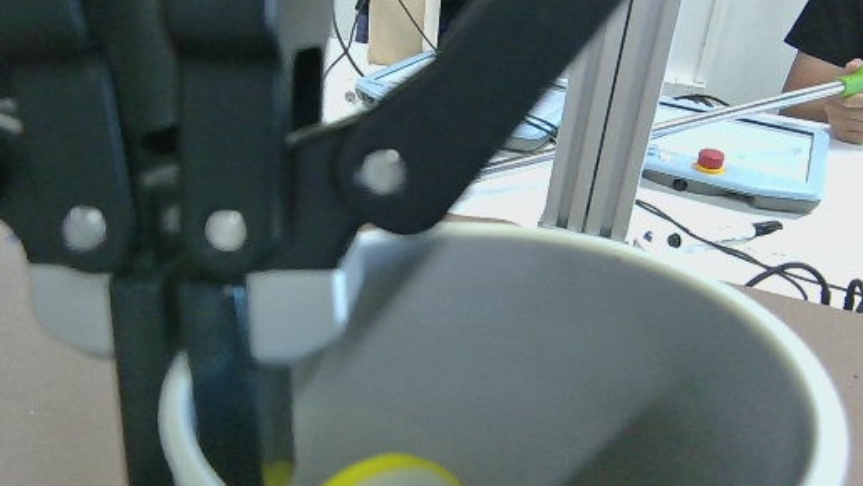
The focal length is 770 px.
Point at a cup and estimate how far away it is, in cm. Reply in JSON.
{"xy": [640, 434], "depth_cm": 15.0}
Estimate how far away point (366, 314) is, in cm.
15.6
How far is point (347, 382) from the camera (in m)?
0.16
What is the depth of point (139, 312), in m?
0.10
